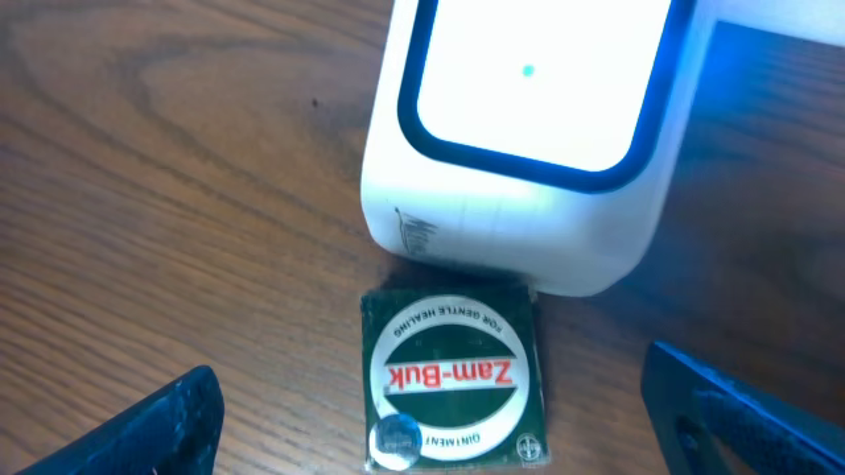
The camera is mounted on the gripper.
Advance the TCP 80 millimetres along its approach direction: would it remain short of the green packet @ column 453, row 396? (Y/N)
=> N
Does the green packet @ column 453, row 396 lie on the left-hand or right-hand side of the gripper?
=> right
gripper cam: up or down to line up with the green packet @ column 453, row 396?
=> down
